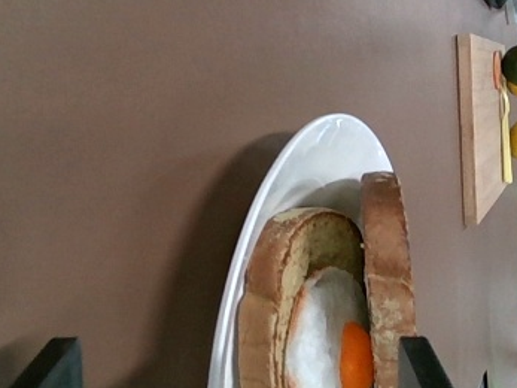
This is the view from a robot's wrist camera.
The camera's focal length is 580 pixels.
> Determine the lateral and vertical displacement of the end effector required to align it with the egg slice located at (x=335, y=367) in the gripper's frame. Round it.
The sideways and vertical offset from the gripper's axis to the egg slice located at (x=335, y=367) is 4cm to the right and 5cm down.
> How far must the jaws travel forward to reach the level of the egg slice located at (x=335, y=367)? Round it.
The remaining forward travel before the fingers are even with the egg slice located at (x=335, y=367) is 9cm.
